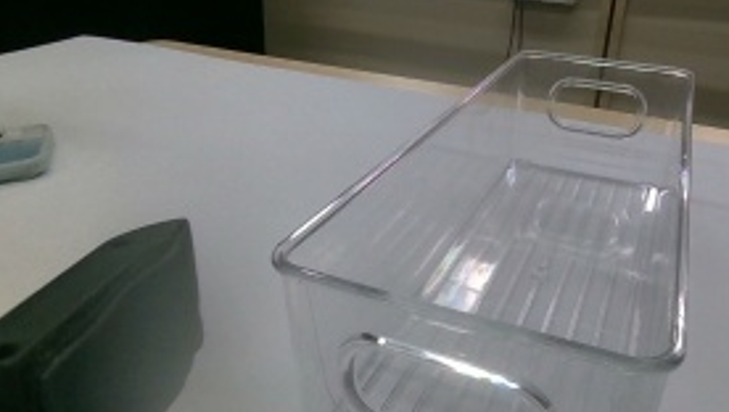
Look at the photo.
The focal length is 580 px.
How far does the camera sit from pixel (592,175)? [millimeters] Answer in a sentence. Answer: The depth of pixel (592,175) is 343mm.
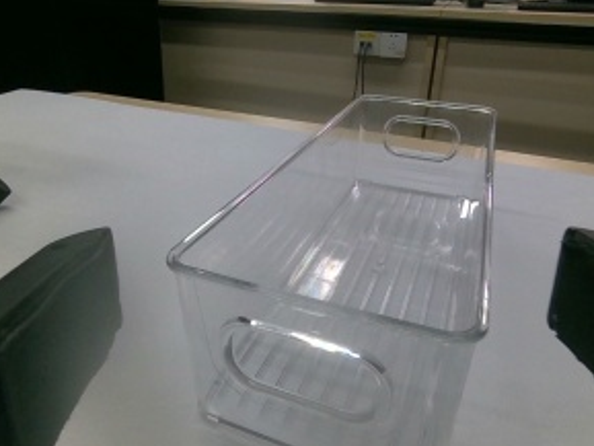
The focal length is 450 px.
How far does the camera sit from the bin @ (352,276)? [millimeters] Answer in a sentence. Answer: The depth of the bin @ (352,276) is 264mm.
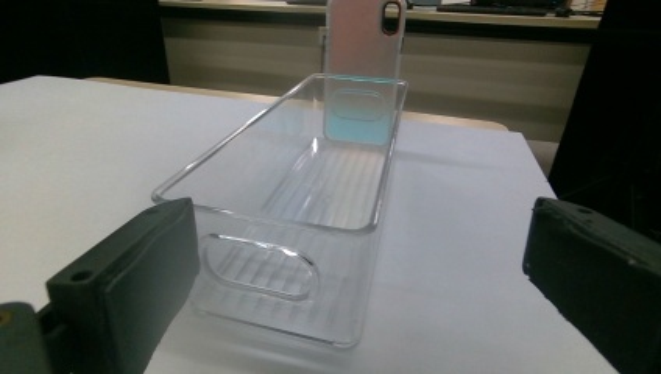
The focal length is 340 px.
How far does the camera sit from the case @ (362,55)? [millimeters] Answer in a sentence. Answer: The depth of the case @ (362,55) is 334mm.
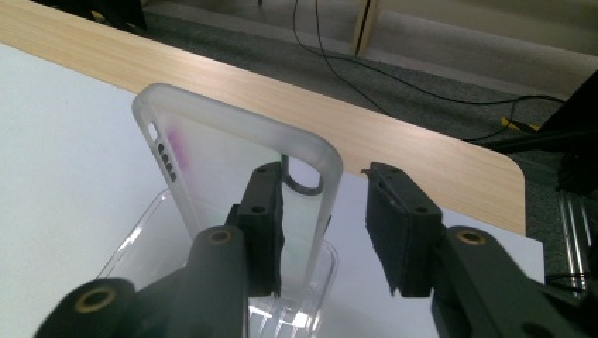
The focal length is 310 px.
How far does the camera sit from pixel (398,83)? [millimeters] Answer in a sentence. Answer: The depth of pixel (398,83) is 1403mm.
